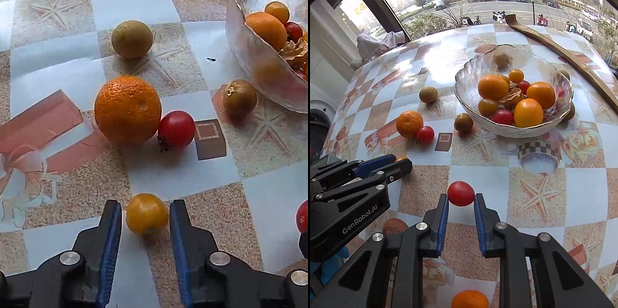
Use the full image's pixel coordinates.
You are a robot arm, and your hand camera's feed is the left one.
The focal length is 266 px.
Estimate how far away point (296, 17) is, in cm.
19.2
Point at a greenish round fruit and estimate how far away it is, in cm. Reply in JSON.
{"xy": [132, 39], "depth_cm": 16.1}
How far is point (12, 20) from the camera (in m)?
0.183
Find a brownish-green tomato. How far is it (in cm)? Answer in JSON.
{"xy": [240, 97], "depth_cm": 15.6}
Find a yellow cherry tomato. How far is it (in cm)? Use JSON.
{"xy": [147, 213], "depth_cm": 12.6}
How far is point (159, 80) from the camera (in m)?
0.174
